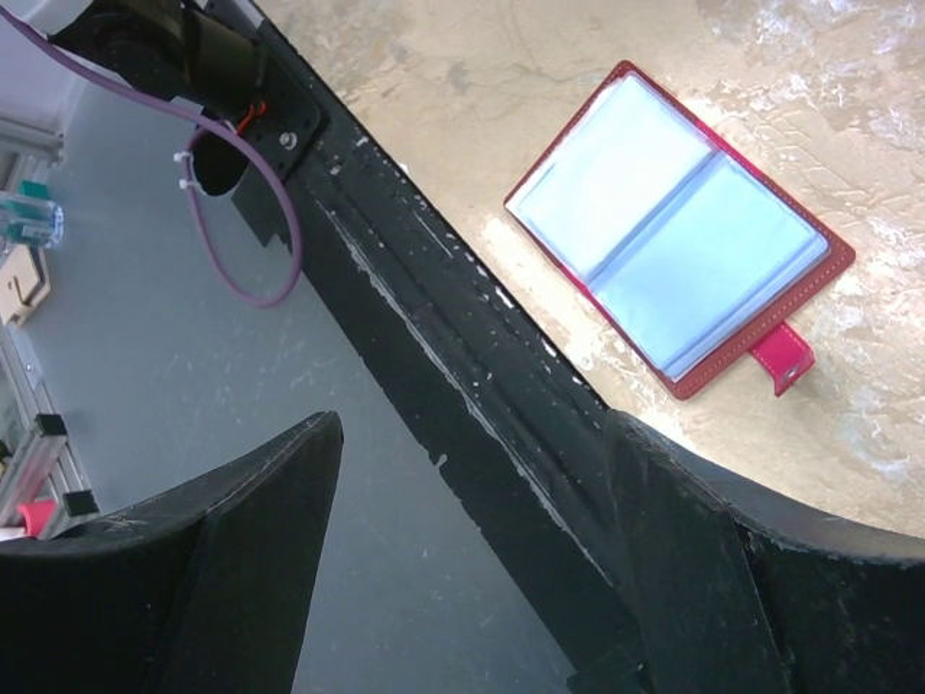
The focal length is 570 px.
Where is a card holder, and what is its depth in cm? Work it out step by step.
Location: (682, 242)
Opposite edges: (554, 146), (812, 362)
Size in the image = √((812 - 554)² + (362 - 146)²) = 336 px
Real size ≈ 17.9 cm
Distance from the camera = focal length · real size / size in the image = 570 · 17.9 / 336 = 30.4 cm
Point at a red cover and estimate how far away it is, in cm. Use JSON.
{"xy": [840, 256], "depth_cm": 25.4}
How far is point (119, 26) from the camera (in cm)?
34.7
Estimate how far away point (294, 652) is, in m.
0.11
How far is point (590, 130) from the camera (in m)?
0.32
